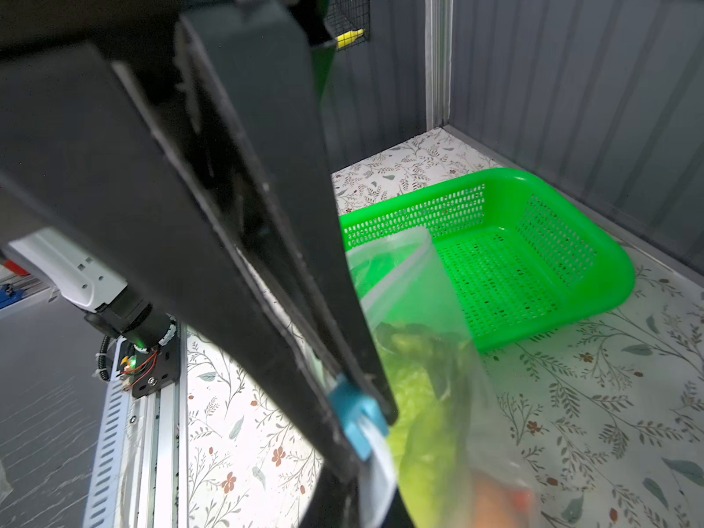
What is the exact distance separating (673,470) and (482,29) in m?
0.71

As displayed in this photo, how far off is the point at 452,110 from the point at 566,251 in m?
0.54

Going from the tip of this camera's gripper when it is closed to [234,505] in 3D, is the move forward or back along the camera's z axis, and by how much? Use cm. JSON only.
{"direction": "forward", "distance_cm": 25.8}

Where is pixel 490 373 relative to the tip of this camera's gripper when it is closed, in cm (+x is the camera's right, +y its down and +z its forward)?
(17.8, 8.3, 28.5)

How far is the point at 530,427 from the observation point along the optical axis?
0.34 metres

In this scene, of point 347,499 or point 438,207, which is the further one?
point 438,207

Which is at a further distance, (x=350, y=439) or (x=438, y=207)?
(x=438, y=207)

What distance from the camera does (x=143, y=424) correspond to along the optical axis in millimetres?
440

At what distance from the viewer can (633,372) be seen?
1.140ft

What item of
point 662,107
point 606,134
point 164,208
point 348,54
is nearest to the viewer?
point 164,208

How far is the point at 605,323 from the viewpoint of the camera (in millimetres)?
388

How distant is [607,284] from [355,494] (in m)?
0.40

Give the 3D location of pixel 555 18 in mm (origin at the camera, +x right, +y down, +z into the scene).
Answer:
(327, -369, 459)

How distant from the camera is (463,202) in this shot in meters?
0.50

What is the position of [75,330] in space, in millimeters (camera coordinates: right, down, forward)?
(-536, 121, 590)

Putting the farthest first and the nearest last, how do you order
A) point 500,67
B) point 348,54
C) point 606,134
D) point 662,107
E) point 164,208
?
point 348,54, point 500,67, point 606,134, point 662,107, point 164,208

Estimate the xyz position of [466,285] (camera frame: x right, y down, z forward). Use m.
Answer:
(0.180, 0.031, 0.465)

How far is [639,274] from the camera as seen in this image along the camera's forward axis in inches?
16.52

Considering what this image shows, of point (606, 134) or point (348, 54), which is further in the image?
point (348, 54)

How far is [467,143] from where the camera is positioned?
0.73 m

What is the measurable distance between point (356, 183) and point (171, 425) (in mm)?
550

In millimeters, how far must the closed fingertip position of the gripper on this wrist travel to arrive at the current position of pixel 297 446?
335

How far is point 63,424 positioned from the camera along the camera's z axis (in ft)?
1.53

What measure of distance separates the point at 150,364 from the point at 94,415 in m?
0.10

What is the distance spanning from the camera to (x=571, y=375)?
0.36 metres

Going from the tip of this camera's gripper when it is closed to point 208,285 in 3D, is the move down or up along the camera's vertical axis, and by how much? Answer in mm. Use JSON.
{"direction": "up", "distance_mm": 45}

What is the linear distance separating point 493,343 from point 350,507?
0.937 ft
